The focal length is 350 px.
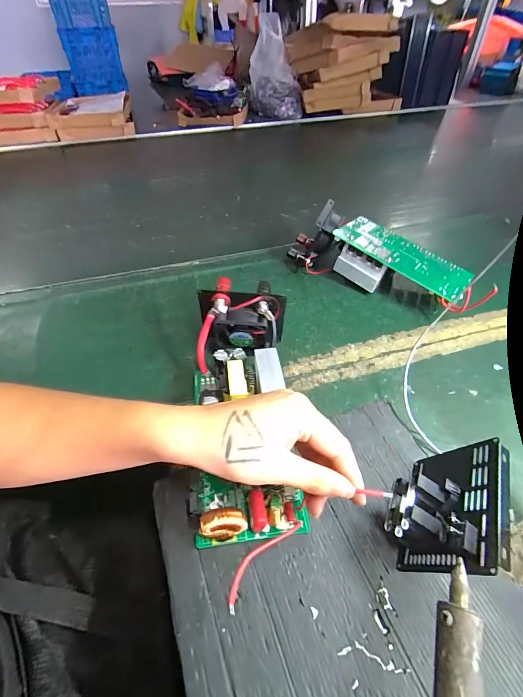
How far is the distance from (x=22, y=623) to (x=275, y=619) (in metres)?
0.220

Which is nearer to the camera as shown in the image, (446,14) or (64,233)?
(64,233)

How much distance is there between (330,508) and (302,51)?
4.268 feet

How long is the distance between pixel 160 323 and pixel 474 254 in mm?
633

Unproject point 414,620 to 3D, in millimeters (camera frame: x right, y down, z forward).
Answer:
(112, 199, 254)

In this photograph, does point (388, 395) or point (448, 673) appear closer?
point (448, 673)

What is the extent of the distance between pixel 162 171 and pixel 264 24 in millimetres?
619

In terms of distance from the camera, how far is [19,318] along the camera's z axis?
1.628 ft

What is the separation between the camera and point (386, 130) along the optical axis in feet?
3.802

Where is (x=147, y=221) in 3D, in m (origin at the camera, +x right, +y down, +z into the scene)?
(-0.383, -0.427, 1.163)

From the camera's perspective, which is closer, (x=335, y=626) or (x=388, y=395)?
(x=335, y=626)

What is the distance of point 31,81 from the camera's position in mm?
1118

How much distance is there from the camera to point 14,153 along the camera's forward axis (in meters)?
1.071

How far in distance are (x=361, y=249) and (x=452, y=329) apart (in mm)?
164

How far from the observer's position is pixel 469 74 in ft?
4.992

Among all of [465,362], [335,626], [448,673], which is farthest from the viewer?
[465,362]

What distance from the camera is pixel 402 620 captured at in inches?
10.02

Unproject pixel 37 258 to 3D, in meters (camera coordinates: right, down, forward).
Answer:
(-0.719, -0.289, 1.115)

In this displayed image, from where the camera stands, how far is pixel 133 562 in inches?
13.69

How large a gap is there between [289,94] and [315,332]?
44.45 inches

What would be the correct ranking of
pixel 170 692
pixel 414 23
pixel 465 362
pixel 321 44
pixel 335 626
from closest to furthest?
pixel 335 626
pixel 170 692
pixel 465 362
pixel 321 44
pixel 414 23

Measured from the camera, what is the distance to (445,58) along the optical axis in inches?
49.10

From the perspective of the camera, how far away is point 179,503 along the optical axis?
0.305 metres
